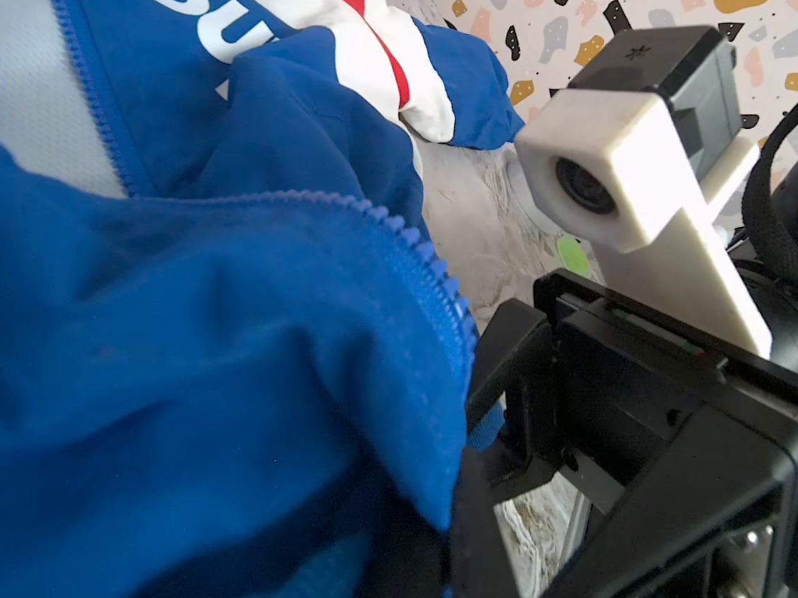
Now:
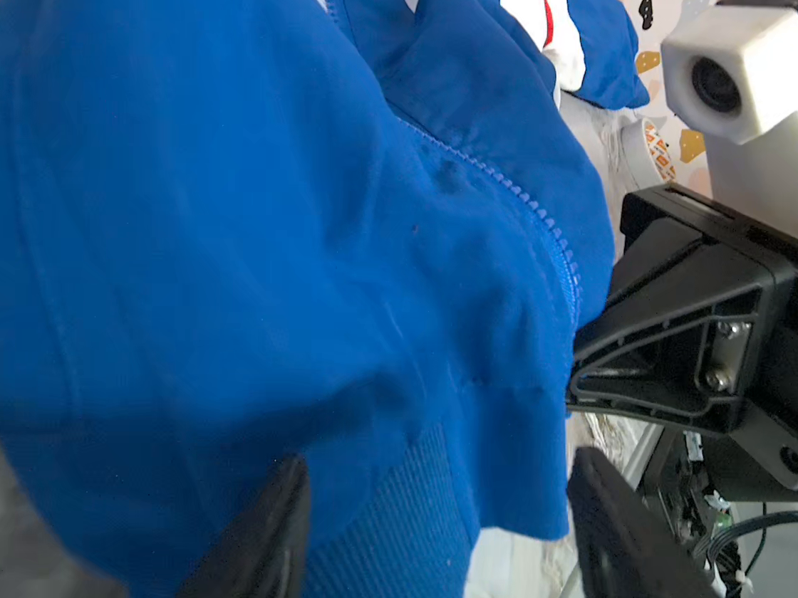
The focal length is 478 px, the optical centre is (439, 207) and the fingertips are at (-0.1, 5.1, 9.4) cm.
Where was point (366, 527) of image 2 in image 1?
out of view
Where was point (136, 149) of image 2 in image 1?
out of view
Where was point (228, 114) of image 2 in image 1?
out of view
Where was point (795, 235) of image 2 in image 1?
[701, 328]
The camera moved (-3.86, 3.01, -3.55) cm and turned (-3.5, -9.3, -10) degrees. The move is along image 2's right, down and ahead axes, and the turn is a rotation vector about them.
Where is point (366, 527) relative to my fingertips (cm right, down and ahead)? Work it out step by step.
Same point in image 1: out of view, so can't triangulate
Estimated depth: about 10.3 cm
Right of the camera: about -1.6 cm
Down from the camera: about 6.4 cm
From the fingertips = (right, down, depth) - fingertips = (-1.6, 6.4, 10.3) - (-0.1, 5.1, 9.4) = (-1.5, 1.3, 0.9) cm
Between the fingers? maybe
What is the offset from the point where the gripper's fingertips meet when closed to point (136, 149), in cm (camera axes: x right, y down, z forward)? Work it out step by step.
Same point in image 1: out of view, so can't triangulate
Estimated depth: about 9.7 cm
Right of the camera = (x - centre x) * depth / focal length = (136 - 439) * 9.7 / 478 = -6.1 cm
Down from the camera = (y - centre y) * depth / focal length = (149 - 207) * 9.7 / 478 = -1.2 cm
From the fingertips = (right, down, depth) - fingertips = (-6.1, -1.2, 9.7) - (-0.1, 5.1, 9.4) = (-6.0, -6.3, 0.3) cm
Between the fingers? no
